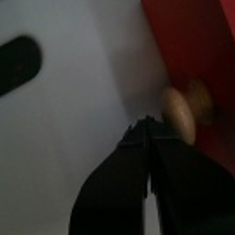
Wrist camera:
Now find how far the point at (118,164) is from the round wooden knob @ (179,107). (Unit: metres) 0.051 m.
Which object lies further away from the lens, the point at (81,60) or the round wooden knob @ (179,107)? The point at (81,60).
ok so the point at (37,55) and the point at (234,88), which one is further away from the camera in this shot The point at (37,55).
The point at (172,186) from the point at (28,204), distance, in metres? 0.122 m.
